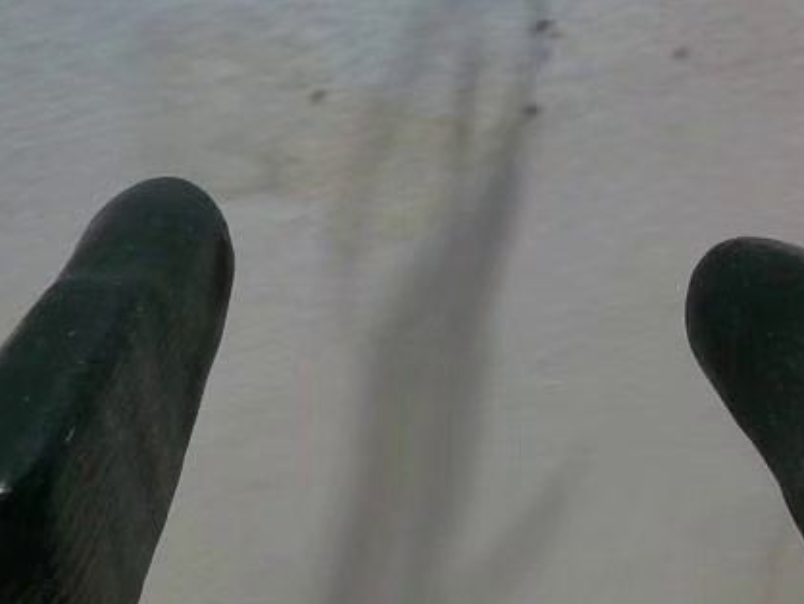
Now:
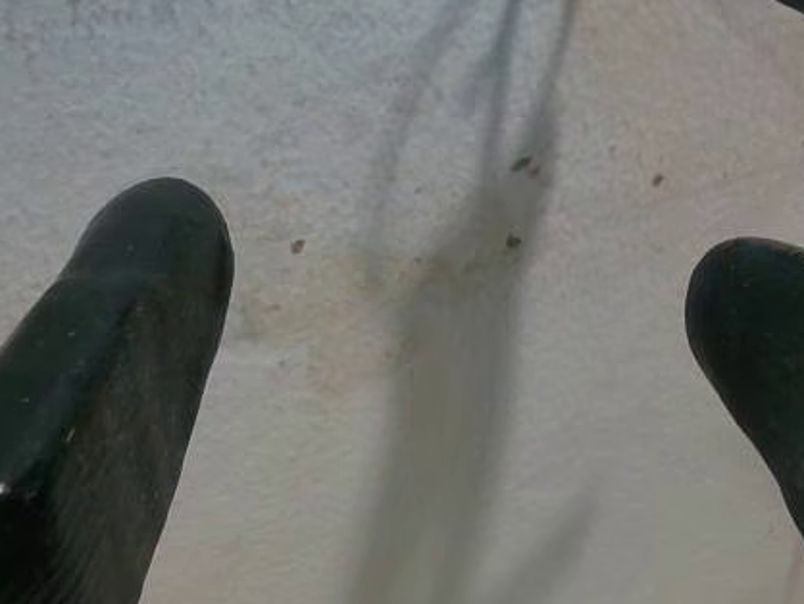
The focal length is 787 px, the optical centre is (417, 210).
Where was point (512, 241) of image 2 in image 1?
[528, 109]
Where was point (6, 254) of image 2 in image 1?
[33, 82]
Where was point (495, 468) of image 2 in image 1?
[505, 346]
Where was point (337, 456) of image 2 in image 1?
[351, 321]
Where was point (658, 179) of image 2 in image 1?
[680, 53]
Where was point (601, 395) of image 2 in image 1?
[612, 278]
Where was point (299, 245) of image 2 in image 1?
[318, 95]
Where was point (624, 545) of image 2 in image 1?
[628, 436]
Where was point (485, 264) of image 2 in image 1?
[503, 131]
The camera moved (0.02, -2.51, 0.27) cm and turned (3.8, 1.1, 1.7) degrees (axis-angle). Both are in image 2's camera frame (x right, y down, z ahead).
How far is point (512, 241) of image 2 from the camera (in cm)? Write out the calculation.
Match in image 1: (528, 109)
Lens distortion: small
With the camera's turn undone = (528, 109) rotated by (-3.8, -1.1, -1.7) degrees = (510, 159)
Parallax in y = 159 - 241 = -82 px
Pixels from centre = 159 - 210 = -51 px
Depth = (focal length * move down - pixels from centre * move ahead) / parallax = (787 * (-2.51) - (-51) * 0.27) / (-82) = (-1975.37 - (-13.77)) / (-82) = -1961.6 / (-82) = 23.9 cm
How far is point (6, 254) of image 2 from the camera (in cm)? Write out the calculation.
Match in image 1: (33, 82)
Lens distortion: small
With the camera's turn undone = (33, 82) rotated by (-3.8, -1.1, -1.7) degrees = (14, 146)
Parallax in y = 146 - 254 = -108 px
Pixels from centre = 146 - 210 = -64 px
Depth = (focal length * move down - pixels from centre * move ahead) / parallax = (787 * (-2.51) - (-64) * 0.27) / (-108) = (-1975.37 - (-17.28)) / (-108) = -1958.09 / (-108) = 18.1 cm
